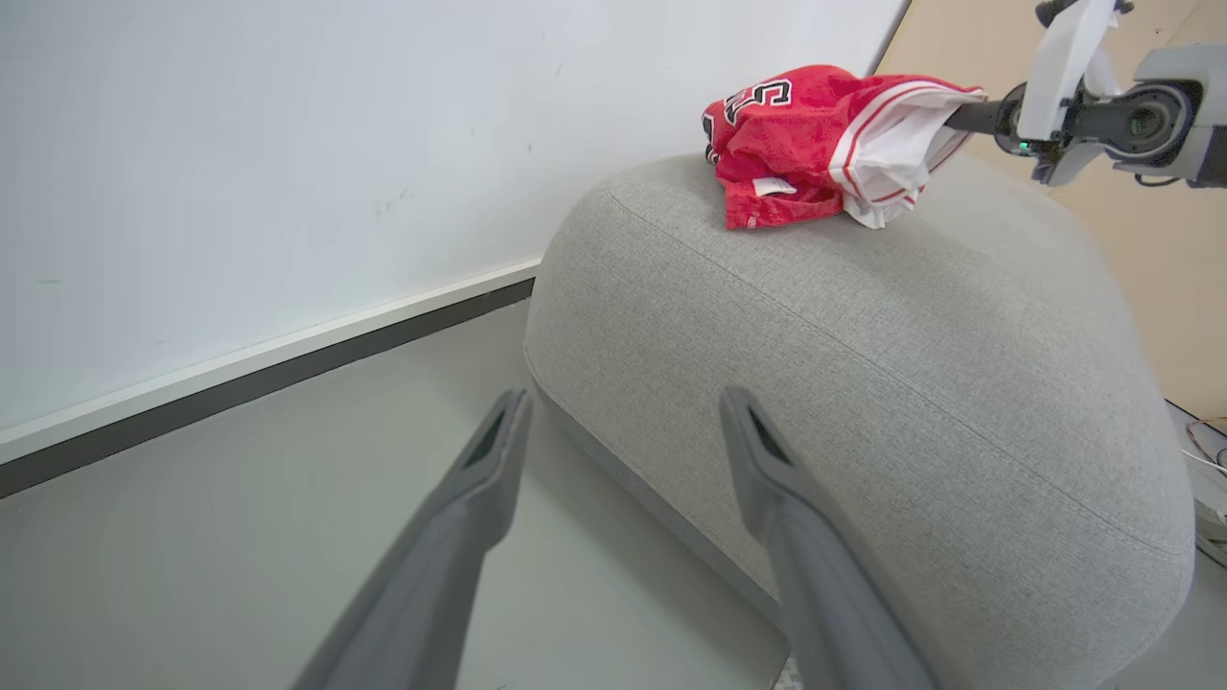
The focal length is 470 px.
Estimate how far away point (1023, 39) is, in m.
1.008
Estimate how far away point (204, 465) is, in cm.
46.2
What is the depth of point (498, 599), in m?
0.447
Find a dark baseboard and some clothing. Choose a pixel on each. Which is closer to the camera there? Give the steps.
Dark baseboard: pixel (334, 356), depth ≈ 57.8 cm
Clothing: pixel (828, 140), depth ≈ 36.1 cm
Comparison: 36.1 < 57.8
Answer: clothing
